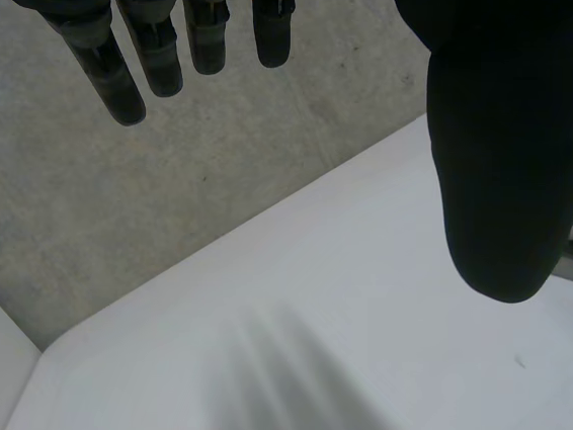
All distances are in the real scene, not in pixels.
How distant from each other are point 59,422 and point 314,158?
0.525 meters

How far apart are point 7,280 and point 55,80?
304mm

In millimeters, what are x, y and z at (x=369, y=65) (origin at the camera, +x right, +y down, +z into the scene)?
(149, -270, 715)

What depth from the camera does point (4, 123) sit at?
1.807ft

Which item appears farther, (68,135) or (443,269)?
(68,135)

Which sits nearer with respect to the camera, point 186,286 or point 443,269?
point 443,269

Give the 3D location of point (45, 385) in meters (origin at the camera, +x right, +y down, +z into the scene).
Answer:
(-0.300, 0.213, 0.487)

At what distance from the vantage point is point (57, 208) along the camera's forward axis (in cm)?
59.2

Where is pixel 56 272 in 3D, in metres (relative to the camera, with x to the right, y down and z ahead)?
(-0.354, 0.089, 0.607)

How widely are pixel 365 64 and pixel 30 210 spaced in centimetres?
59.7

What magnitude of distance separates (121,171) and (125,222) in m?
0.080

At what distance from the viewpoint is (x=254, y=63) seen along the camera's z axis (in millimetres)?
647

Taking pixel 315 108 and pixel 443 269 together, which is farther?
pixel 315 108

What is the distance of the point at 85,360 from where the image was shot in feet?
1.631

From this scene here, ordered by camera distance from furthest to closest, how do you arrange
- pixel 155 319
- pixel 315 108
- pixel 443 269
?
pixel 315 108 > pixel 155 319 > pixel 443 269

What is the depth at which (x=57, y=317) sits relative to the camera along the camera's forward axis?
24.36 inches

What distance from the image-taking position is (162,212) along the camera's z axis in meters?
0.643

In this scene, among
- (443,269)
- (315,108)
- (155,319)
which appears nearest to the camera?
(443,269)

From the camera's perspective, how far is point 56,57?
0.557m

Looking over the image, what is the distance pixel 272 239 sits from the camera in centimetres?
56.3

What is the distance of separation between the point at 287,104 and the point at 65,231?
0.406 meters

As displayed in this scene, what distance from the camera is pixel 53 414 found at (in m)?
0.415

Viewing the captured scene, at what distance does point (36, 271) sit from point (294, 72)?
51.6 centimetres
